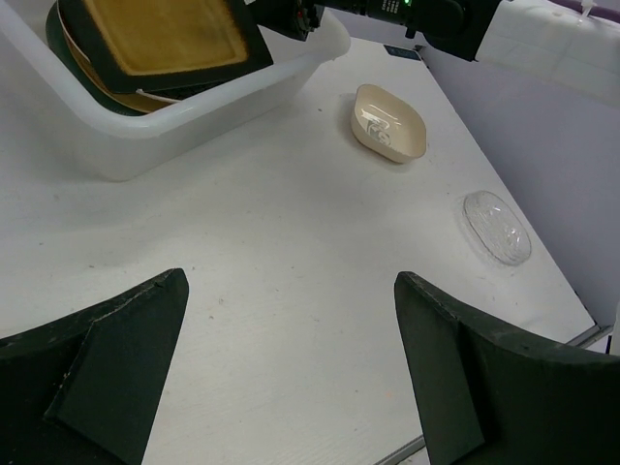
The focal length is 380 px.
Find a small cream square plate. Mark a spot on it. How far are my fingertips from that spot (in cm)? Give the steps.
Where the fingertips would meet: at (288, 279), depth ≈ 14.9 cm
Small cream square plate: at (387, 121), depth ≈ 67.5 cm
Ahead = object depth − fingertip depth = 67.5 − 14.9 = 52.6 cm
Right of the fingertips ≈ 15.7 cm
Down from the fingertips ≈ -22.1 cm
Distance = √(ahead² + right² + down²) = √(52.6² + 15.7² + (-22.1)²) = 59.2 cm
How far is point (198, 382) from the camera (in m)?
0.344
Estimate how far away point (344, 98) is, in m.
0.664
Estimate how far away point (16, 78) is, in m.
0.388
